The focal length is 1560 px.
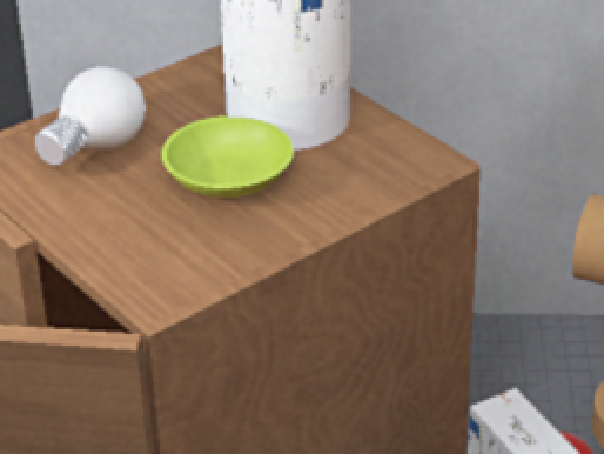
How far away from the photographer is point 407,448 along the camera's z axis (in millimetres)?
1155

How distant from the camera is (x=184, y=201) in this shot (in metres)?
1.033

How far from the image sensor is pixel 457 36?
163.6cm

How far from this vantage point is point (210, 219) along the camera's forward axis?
101.5 centimetres

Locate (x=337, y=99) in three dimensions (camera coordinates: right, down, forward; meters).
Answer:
(0.024, -0.088, 1.077)

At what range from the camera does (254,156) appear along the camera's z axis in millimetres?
1066

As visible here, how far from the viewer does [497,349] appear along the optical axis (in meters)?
1.383

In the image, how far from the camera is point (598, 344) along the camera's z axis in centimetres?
138.5

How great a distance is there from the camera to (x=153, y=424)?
96.6 cm

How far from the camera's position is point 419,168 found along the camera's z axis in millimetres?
1059
